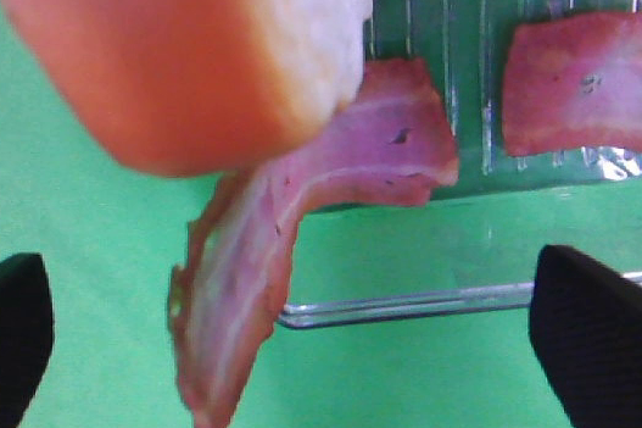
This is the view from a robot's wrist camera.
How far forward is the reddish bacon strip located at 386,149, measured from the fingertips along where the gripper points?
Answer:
7.4 cm
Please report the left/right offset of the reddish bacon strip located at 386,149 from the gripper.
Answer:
right by 3.1 cm
